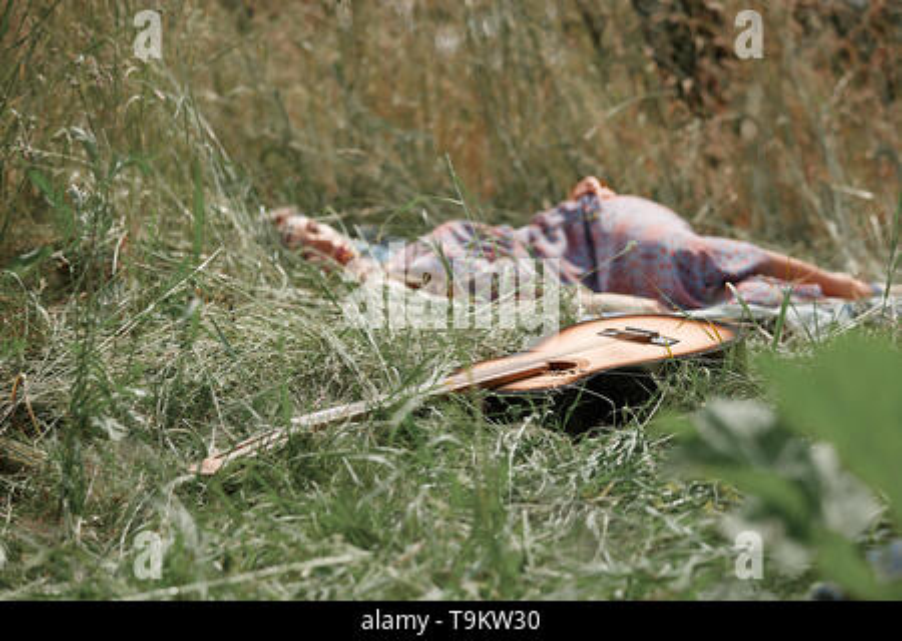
Tell me which of the acoustic guitar near column 532, row 371 and the person lying in grass near column 596, row 255 sits nearer to the lens. Answer: acoustic guitar
Tell me which of the guitar bridge near column 638, row 335 and the surface at column 431, row 61 sits nearer to the lens. Answer: guitar bridge near column 638, row 335
Tell me which of the surface at column 566, row 475 and the surface at column 441, row 103 sits nearer to the lens. Answer: surface at column 566, row 475
Estimate the distance between the camera and the surface at column 127, row 121. In m, please. Number only. Answer: 2.80
What is the Euclidean distance between the guitar bridge near column 638, row 335 and the acoustic guitar near column 532, row 371, in m? Number only. Answer: 0.23
